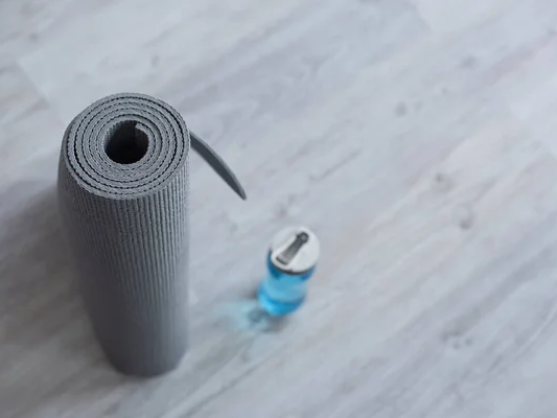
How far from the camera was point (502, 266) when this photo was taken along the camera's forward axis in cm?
140

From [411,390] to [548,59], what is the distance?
2.25ft

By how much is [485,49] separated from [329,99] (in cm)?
32

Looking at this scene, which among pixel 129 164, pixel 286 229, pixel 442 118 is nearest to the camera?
pixel 129 164

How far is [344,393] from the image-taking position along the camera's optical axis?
1.31 m

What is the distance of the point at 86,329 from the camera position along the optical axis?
1.31 m

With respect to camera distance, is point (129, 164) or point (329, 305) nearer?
point (129, 164)

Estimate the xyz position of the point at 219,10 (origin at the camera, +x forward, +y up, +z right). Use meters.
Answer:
(1.53, 0.36, -0.11)

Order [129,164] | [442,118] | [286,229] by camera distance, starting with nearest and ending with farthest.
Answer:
[129,164], [286,229], [442,118]

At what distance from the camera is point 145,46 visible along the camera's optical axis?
4.89ft

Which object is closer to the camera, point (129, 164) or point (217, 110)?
point (129, 164)

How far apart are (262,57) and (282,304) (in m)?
0.46

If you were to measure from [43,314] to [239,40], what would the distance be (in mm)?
590

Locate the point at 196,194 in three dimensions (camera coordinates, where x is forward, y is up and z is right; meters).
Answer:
(1.39, 0.02, -0.14)

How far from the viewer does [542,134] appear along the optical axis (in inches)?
59.2

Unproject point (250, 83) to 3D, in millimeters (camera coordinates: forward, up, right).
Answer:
(1478, 222, -50)

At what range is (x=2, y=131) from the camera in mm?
1405

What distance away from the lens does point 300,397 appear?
130 centimetres

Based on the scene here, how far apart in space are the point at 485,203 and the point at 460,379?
311 mm

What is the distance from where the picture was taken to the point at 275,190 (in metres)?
1.41

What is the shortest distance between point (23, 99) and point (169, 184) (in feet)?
2.43

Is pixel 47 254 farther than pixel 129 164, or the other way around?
pixel 47 254

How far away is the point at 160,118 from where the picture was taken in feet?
2.67
